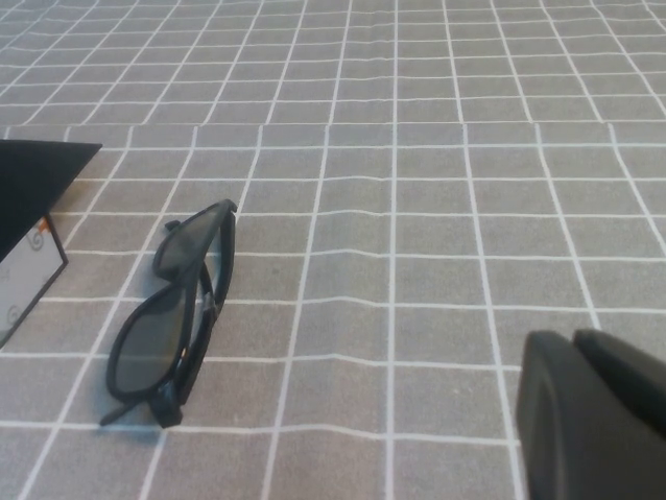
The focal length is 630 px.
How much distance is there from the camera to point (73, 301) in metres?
0.337

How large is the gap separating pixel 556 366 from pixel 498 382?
0.651 feet

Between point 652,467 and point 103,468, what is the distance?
0.236 m

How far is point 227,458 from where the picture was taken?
26.0 cm

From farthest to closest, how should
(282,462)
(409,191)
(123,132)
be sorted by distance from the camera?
(123,132) > (409,191) > (282,462)

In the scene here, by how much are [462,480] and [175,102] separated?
0.393 meters

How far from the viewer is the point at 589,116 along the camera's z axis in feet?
1.601

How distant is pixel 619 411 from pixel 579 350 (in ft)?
0.070

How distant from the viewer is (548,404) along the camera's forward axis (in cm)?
10.1

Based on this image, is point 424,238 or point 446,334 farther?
point 424,238

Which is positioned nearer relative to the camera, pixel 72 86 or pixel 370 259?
pixel 370 259

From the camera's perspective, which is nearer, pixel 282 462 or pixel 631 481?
pixel 631 481

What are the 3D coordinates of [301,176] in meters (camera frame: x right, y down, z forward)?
(-0.022, -0.050, 0.430)

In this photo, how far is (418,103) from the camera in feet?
1.683

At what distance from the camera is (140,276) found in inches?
13.85

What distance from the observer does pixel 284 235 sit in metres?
0.379

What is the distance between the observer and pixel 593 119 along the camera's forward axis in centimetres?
48.5

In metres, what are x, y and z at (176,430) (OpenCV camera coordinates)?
(-0.067, 0.078, 0.271)

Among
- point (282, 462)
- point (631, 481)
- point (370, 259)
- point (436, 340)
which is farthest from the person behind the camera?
point (370, 259)

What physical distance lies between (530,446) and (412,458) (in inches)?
6.06

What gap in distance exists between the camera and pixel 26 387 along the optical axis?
0.955 feet

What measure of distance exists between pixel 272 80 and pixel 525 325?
33.8 cm

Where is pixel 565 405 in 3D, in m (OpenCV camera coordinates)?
(0.032, 0.022, 0.088)
